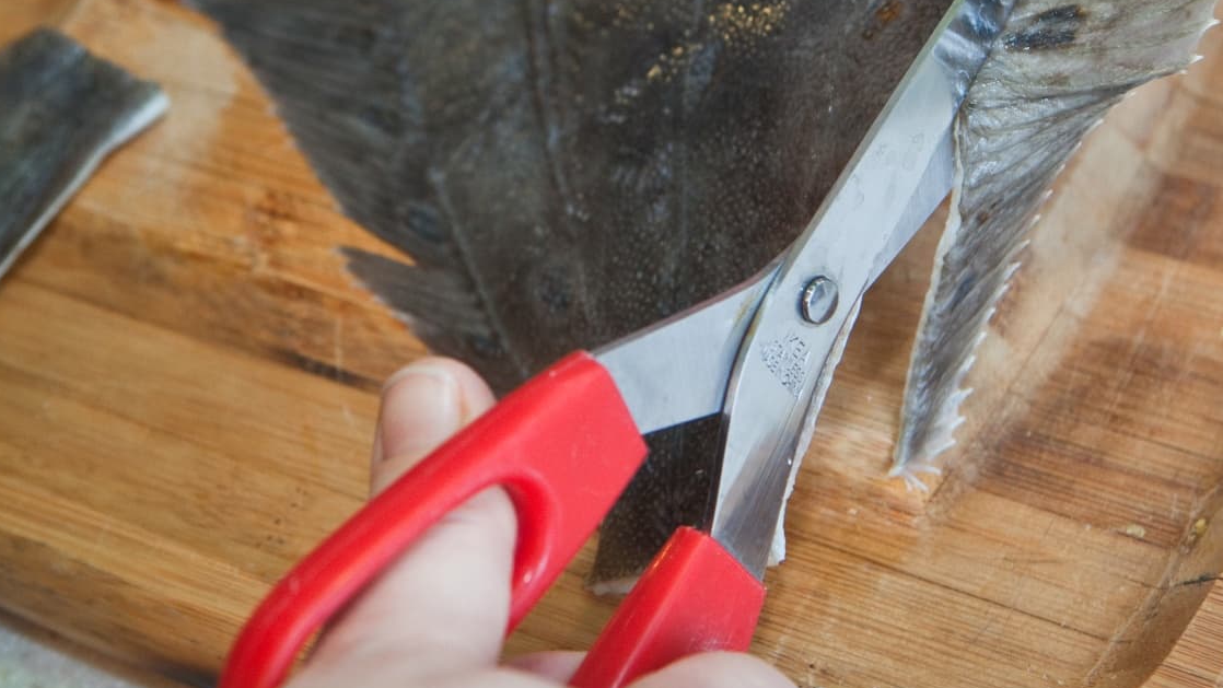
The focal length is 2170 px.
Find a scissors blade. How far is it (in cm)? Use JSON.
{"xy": [871, 218], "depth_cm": 35.3}
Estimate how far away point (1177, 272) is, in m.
0.415
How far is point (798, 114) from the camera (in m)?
0.387
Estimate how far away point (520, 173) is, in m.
0.429
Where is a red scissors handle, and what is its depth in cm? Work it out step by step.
Pixel: (556, 520)
Edge pixels: (253, 613), (715, 540)
Apparent size = √((715 − 253)² + (613 − 540)²) = 468 px
Real size ≈ 6.6 cm
Distance from the camera = focal length × real size / apparent size = 2170 × 6.6 / 468 = 30.6 cm
